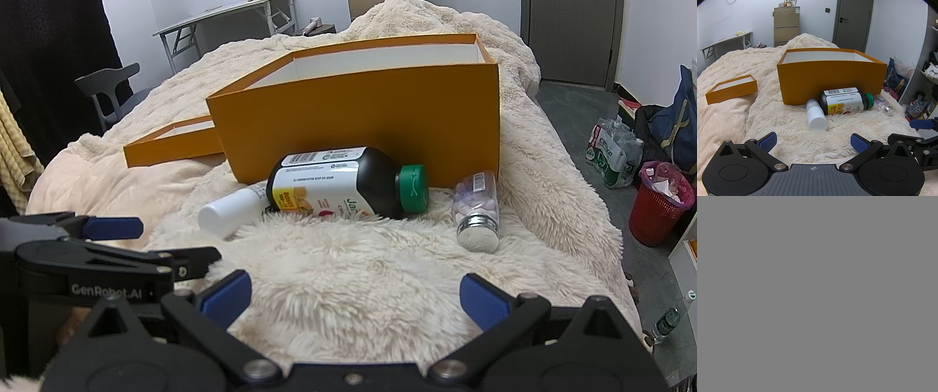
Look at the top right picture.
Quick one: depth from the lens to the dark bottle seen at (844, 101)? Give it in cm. 23.5 cm
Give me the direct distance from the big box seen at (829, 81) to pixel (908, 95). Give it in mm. 1308 mm
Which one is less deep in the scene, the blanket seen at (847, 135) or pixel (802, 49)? The blanket seen at (847, 135)
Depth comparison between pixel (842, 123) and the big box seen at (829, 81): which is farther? The big box seen at (829, 81)
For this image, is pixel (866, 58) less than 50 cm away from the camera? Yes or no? Yes
